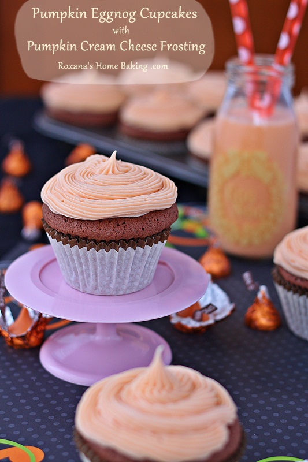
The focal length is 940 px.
What's the depth of the pink cake stand in this frame?
47.4 cm
What's your best estimate of how long the glass milk bottle is?
13.4 cm
What width must the gripper clear to close on the pink cake stand?
10.4 cm
Is the glass milk bottle small enough across to fit a 11 cm opening?
Yes
